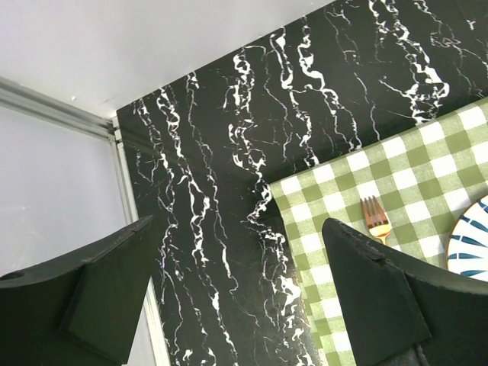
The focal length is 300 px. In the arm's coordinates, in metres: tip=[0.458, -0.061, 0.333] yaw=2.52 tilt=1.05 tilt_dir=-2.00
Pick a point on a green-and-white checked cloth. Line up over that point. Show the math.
Green-and-white checked cloth: pixel (425, 173)
Where the gripper would land: (310, 230)
Error right in the picture ≈ 0.157 m
Error up in the picture ≈ 0.078 m
Picture right, in the arm's axes = (cos(yaw), sin(yaw)) = (cos(2.52), sin(2.52)) = (-0.813, 0.582)
Picture up, in the arm's axes = (-sin(yaw), cos(yaw)) = (-0.582, -0.813)
Move = error right × picture right + error up × picture up = 0.157 × (-0.813, 0.582) + 0.078 × (-0.582, -0.813) = (-0.173, 0.028) m
New position = tip + move = (0.458, -0.061) + (-0.173, 0.028) = (0.285, -0.033) m
Distance to move = √((-0.173)² + 0.028²) = 0.175 m
Lined up before moving (within 0.02 m)? 0.175 ≥ 0.02, so no
